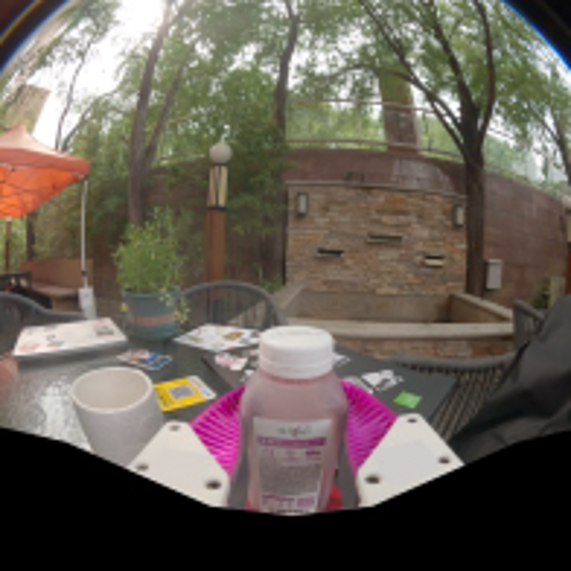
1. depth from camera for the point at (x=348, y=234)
Close to 3.04 metres.
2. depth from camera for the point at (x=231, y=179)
Close to 2.70 metres.
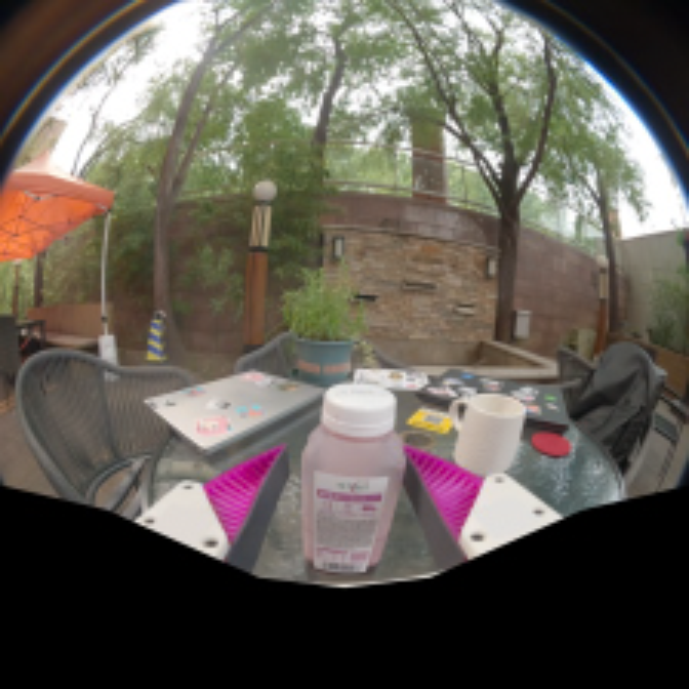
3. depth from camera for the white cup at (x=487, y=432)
Close to 0.32 metres.
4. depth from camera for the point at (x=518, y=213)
Close to 2.90 metres.
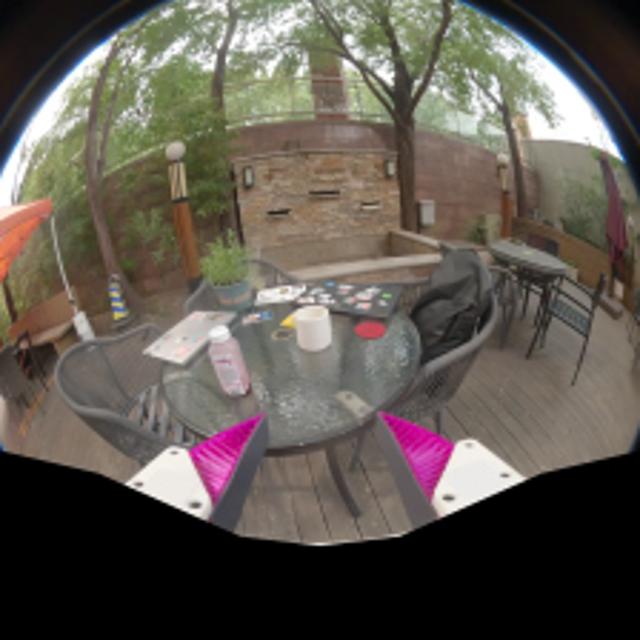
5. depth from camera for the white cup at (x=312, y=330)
Close to 0.65 metres.
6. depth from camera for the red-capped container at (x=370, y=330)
Close to 0.74 metres.
